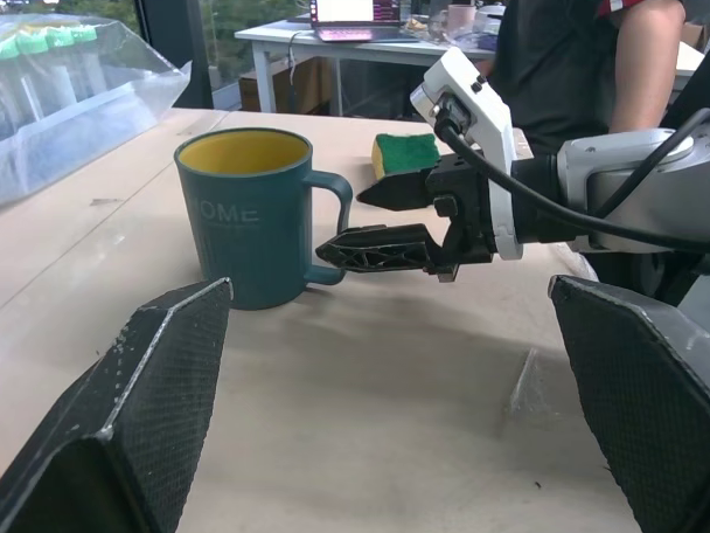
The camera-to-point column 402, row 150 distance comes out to 435 millimetres.
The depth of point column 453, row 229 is 255 millimetres.
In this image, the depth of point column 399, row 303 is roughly 297 millimetres.
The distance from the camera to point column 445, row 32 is 1233 millimetres.
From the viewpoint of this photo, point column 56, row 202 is 407 millimetres away.
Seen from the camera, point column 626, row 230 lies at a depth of 199 millimetres.
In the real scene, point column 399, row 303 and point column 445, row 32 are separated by 1163 millimetres, point to point.
